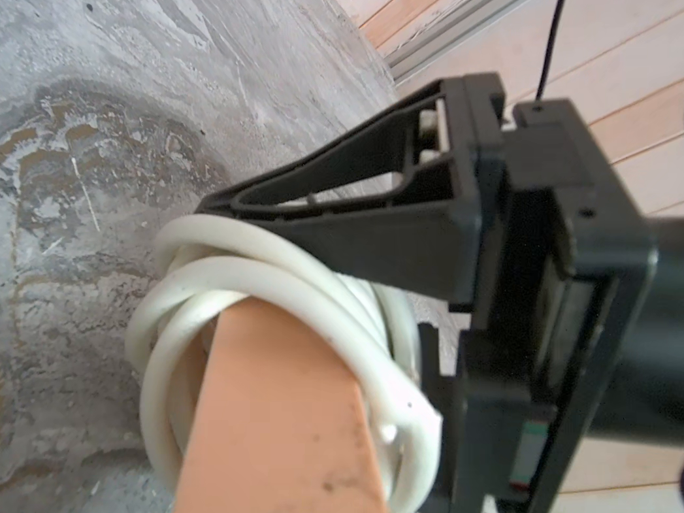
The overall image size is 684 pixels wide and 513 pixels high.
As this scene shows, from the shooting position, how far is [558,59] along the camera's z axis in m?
0.595

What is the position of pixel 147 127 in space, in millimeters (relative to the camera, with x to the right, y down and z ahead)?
(-83, -51, 176)

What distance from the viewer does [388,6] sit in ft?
1.970

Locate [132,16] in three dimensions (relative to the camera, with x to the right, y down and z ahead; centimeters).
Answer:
(-9.7, -10.4, 19.1)

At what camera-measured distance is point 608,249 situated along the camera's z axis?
90mm

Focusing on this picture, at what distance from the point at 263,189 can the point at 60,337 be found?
7.3cm

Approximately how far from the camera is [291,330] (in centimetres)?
9.5

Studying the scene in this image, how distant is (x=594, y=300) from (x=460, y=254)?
26 mm

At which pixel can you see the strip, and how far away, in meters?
(275, 470), 0.066 meters

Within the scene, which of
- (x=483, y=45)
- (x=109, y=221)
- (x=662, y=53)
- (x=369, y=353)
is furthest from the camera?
(x=483, y=45)

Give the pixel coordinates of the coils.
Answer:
(275, 279)

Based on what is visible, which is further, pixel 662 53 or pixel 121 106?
pixel 662 53

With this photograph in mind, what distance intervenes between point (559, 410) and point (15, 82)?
0.179m

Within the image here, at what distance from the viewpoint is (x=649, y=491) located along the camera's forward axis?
1.646ft

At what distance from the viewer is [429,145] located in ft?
0.447

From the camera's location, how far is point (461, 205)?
0.323 ft

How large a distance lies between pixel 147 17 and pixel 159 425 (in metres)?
0.184

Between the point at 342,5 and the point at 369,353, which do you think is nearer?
the point at 369,353

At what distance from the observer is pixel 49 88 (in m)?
0.141
